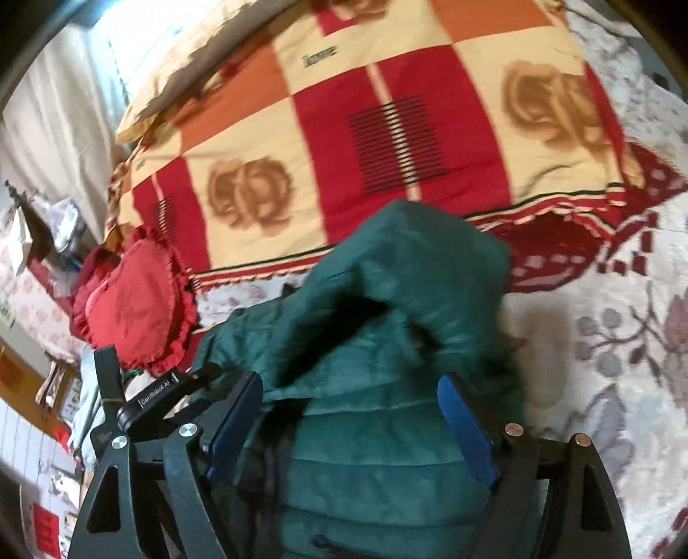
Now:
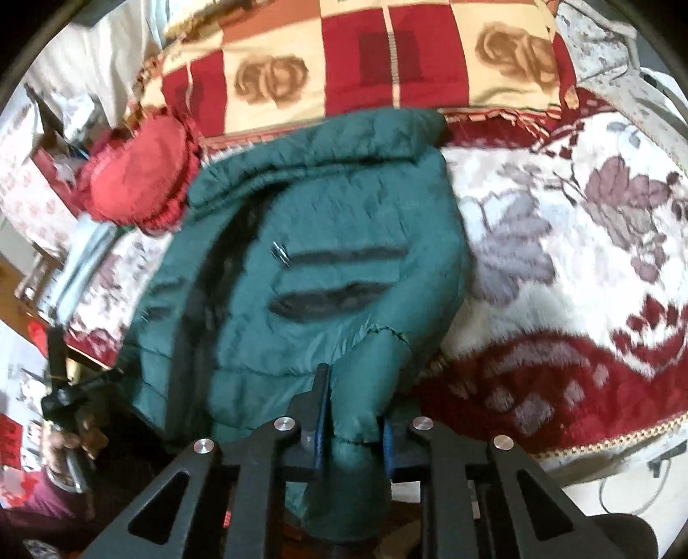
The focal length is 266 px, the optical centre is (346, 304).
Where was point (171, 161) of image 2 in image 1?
[164, 301]
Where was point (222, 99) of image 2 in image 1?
[199, 222]
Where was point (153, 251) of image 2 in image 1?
hidden
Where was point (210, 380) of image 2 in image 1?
out of view
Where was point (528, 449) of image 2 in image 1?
out of view
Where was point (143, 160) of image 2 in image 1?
[133, 299]
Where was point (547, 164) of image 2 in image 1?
[622, 293]
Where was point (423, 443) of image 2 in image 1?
on the gripper
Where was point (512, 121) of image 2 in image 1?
[566, 216]
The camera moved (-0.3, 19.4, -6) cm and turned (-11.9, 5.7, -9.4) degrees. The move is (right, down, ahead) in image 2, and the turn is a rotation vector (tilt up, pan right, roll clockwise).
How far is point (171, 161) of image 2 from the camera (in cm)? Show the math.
In image 1: (164, 301)
Lens distortion: too large to triangulate
Estimated depth ≈ 52.7 cm
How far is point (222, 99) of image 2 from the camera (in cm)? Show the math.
In image 1: (199, 222)
Lens distortion: too large to triangulate
Estimated depth ≈ 45.2 cm
